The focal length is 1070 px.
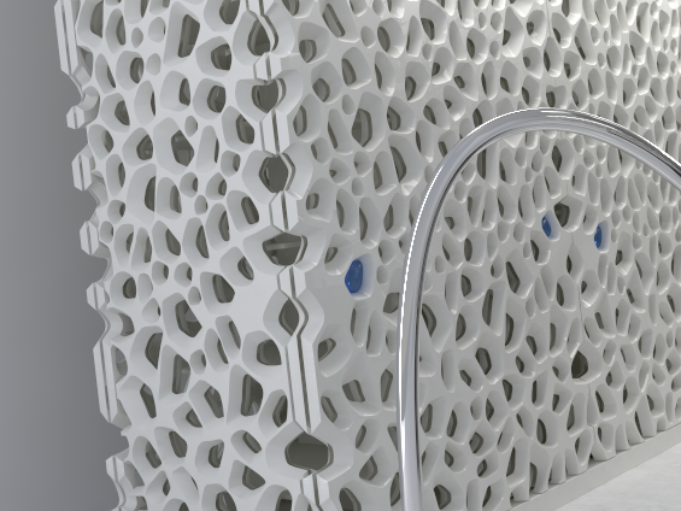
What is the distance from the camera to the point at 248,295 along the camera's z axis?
13.0 ft

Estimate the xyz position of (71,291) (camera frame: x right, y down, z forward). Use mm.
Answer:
(-1465, 194, 5735)

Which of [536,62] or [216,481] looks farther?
[536,62]

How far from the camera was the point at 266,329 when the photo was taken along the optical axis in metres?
3.92

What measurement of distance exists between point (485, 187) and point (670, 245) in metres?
1.98

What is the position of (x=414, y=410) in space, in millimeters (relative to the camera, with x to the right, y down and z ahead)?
(187, 397, 2770)

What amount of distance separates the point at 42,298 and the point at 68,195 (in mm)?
590

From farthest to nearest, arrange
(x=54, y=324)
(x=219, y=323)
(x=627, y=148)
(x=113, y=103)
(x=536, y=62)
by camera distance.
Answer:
(x=54, y=324) → (x=536, y=62) → (x=113, y=103) → (x=219, y=323) → (x=627, y=148)

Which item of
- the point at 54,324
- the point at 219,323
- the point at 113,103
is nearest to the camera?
the point at 219,323

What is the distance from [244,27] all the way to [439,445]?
182 cm

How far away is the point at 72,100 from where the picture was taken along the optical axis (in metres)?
5.83

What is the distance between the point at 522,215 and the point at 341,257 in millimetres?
1524

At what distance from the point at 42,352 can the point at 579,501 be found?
2797mm

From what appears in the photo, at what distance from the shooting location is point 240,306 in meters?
3.99

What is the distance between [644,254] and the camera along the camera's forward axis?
19.7 feet

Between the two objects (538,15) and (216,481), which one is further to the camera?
(538,15)

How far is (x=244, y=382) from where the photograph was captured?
13.7 ft

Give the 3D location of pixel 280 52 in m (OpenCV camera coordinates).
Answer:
(-0.22, -0.73, 3.81)

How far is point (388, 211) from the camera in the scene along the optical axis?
4320 mm

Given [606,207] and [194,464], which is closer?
[194,464]

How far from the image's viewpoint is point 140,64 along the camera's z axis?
4.81 m

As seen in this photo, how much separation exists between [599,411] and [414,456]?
3167mm

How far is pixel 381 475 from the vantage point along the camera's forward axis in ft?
13.4
